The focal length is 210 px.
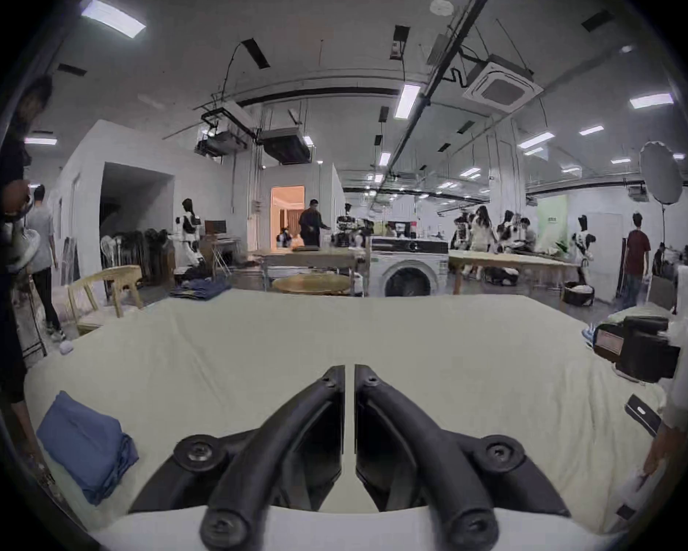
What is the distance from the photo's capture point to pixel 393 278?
1.475 m

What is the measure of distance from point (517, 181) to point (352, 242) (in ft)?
20.268

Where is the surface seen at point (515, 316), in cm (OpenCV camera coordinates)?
(73.2, 17.6, 68.5)

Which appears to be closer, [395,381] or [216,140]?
[395,381]

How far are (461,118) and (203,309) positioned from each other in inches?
331.82

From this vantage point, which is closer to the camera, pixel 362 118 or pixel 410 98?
pixel 410 98

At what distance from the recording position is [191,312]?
670 millimetres

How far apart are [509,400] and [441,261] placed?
1.234 meters

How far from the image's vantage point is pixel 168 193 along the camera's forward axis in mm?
3415

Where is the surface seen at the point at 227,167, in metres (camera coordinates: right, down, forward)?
(-3.535, -3.274, 5.171)

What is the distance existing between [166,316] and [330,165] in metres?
6.400

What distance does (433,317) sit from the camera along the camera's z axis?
743 millimetres

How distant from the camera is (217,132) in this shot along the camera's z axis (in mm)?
3938

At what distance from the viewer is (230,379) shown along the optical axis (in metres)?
0.359

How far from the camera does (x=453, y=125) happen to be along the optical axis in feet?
18.741

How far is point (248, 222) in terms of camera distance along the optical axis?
5608 millimetres

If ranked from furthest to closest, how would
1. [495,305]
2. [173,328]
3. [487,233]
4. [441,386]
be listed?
[487,233] → [495,305] → [173,328] → [441,386]

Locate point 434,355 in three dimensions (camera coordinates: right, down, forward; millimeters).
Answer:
(234, 206, 485)

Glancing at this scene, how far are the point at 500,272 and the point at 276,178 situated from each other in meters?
6.572

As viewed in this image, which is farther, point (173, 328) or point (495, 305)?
point (495, 305)

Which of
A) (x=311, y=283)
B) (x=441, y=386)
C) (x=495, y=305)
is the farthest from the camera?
(x=311, y=283)

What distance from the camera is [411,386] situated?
0.372 m

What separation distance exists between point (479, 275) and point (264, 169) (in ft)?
22.570
